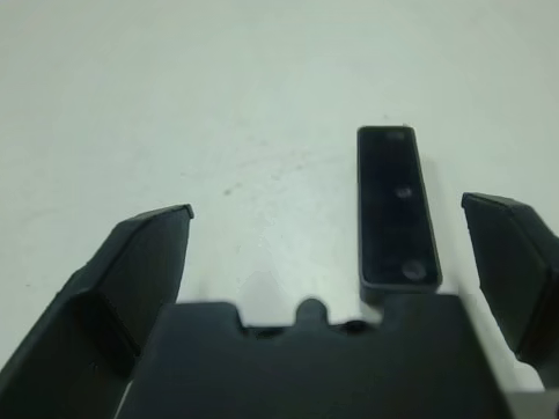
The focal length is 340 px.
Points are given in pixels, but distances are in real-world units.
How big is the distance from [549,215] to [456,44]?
0.167 meters

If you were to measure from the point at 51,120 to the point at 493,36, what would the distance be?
31.1 centimetres

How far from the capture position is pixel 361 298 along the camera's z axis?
11.8cm

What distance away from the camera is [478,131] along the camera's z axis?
17.7 centimetres

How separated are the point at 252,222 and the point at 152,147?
83mm

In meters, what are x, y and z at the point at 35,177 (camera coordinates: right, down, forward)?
(-0.124, -0.016, 0.192)

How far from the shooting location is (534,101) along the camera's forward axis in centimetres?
18.8

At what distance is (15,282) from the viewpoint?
0.148m

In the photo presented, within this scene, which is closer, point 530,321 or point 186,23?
point 530,321

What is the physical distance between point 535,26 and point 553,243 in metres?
0.275

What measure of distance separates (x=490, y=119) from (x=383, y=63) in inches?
3.45

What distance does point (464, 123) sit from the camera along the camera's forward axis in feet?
0.597

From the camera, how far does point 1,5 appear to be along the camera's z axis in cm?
41.1

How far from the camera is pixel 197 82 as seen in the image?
0.795 ft

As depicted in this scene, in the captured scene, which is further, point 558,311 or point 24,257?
point 24,257

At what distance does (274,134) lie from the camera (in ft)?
0.637

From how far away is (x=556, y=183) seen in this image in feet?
0.476

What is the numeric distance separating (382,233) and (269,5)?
0.291 m

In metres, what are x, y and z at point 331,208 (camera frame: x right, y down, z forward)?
(0.023, 0.000, 0.153)

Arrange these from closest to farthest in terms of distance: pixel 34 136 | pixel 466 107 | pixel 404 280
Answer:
pixel 404 280 → pixel 466 107 → pixel 34 136

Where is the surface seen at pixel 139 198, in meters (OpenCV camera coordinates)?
(-0.066, -0.005, 0.172)

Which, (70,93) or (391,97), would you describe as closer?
(391,97)

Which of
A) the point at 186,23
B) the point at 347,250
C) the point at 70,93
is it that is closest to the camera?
the point at 347,250
